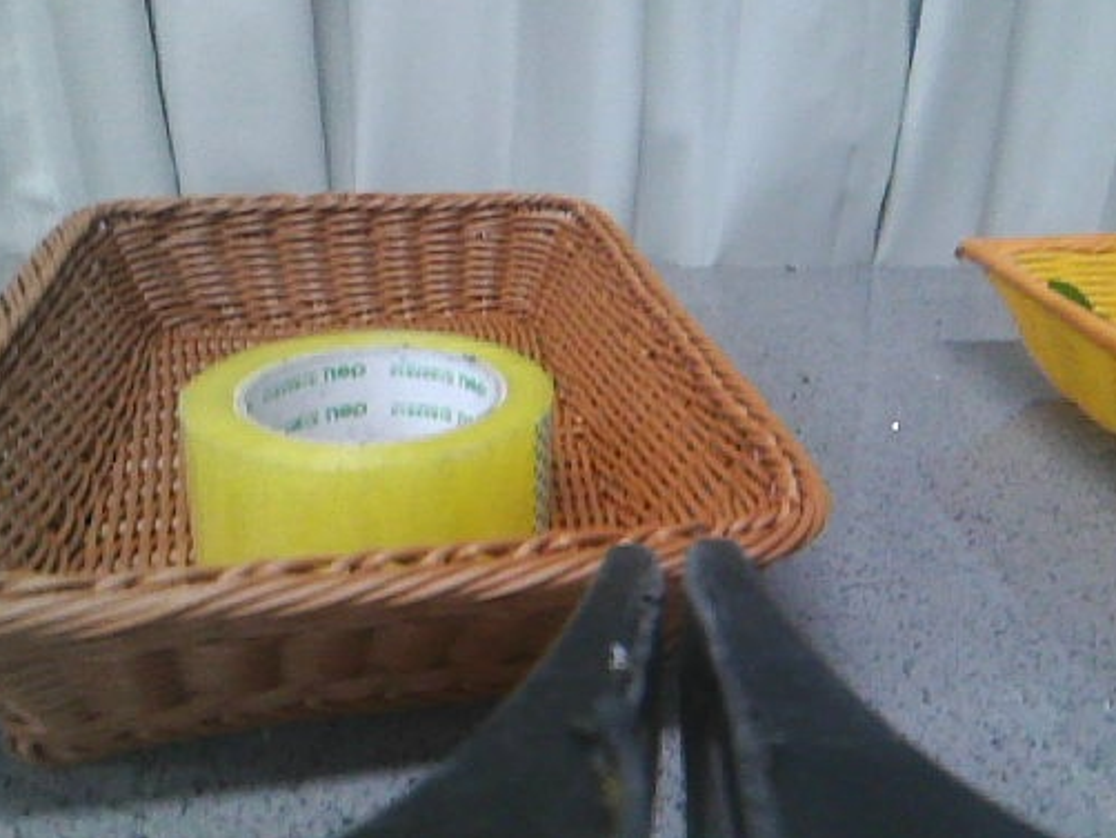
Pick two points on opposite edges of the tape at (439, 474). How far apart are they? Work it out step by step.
Real size ≈ 10.2 cm
Edge pixels: (185, 457), (550, 423)
Apparent size = √((550 - 185)² + (457 - 423)²) = 367 px
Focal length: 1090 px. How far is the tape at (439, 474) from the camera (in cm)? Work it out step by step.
Depth = focal length × real size / apparent size = 1090 × 10.2 / 367 = 30.3 cm
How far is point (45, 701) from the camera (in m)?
0.253
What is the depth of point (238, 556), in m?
0.300
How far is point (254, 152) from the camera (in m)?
0.622
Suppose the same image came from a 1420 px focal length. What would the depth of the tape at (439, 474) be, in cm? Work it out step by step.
Depth = focal length × real size / apparent size = 1420 × 10.2 / 367 = 39.5 cm
